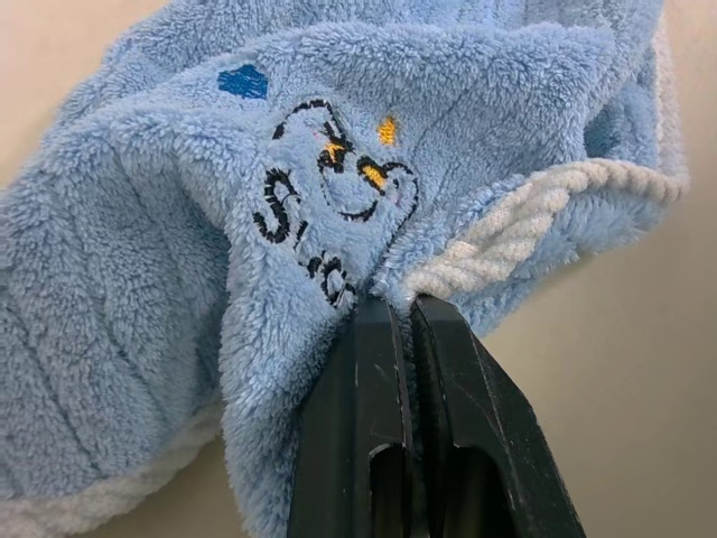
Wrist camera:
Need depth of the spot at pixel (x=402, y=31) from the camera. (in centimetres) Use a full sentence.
The distance between the lens and the spot at pixel (x=402, y=31) is 10.1 cm.
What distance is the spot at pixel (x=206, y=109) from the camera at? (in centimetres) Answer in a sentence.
The camera's distance to the spot at pixel (x=206, y=109) comes out to 8.5 cm.
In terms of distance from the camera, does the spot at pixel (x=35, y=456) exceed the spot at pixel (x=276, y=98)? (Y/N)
N.
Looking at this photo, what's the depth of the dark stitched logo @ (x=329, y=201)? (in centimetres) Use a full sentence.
The camera is separated from the dark stitched logo @ (x=329, y=201) by 9.1 cm.
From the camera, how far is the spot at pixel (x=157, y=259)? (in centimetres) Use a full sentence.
Seen from the camera, the spot at pixel (x=157, y=259) lies at a depth of 7.8 cm.
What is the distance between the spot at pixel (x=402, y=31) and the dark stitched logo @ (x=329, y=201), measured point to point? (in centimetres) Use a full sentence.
The straight-line distance between the spot at pixel (x=402, y=31) and the dark stitched logo @ (x=329, y=201) is 4.5 cm.
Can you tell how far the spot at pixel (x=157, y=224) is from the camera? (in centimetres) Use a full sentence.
In camera coordinates, the spot at pixel (x=157, y=224) has a depth of 7.8 cm.
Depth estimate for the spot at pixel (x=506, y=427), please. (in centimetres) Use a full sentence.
The spot at pixel (x=506, y=427) appears at a camera distance of 6.1 cm.
